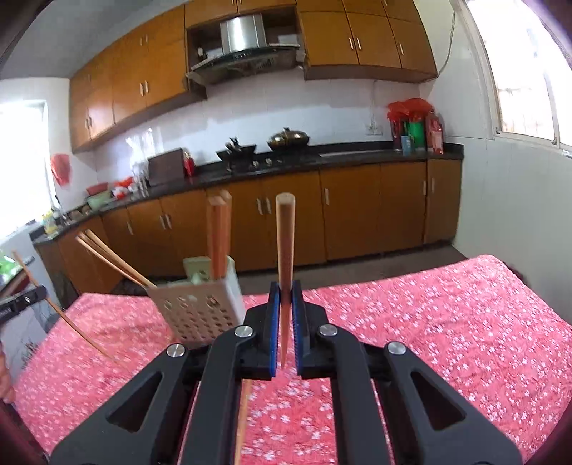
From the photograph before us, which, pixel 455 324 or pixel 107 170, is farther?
pixel 107 170

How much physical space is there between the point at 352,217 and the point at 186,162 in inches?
59.40

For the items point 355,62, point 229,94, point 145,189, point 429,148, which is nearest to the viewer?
point 355,62

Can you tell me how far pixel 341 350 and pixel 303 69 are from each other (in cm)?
198.4

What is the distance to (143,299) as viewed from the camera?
45.7cm

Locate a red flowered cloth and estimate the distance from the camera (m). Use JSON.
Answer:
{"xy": [447, 322], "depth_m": 0.281}

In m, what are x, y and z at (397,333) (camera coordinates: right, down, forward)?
(0.179, 0.163, 0.297)

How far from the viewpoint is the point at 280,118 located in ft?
5.681

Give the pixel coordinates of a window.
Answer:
[529, 72]

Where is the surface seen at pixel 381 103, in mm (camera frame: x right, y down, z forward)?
(874, -1182, 1635)

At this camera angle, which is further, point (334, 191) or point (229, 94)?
point (229, 94)

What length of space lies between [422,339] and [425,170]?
143.4 centimetres

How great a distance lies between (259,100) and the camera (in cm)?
166.6

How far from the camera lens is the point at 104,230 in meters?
1.531

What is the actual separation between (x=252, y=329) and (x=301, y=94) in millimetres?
1995

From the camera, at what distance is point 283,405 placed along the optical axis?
22.0 cm

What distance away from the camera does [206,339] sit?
0.313 meters

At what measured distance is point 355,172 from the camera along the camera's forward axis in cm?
134.4

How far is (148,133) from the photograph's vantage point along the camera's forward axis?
5.777 feet
